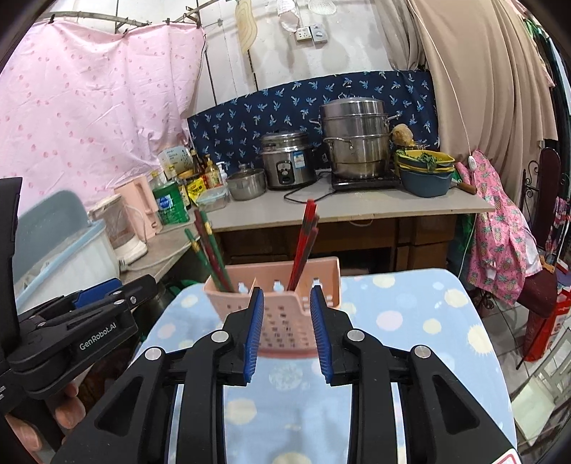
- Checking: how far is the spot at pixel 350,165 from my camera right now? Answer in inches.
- Approx. 32.6 in
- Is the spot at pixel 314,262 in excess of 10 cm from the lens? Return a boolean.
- True
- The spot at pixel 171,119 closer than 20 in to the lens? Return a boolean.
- False
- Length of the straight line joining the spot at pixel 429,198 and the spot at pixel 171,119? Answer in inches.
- Approx. 52.4 in
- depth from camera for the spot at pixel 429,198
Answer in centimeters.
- Approx. 69.4 cm
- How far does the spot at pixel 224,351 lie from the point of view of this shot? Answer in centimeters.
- Approx. 7.1 cm
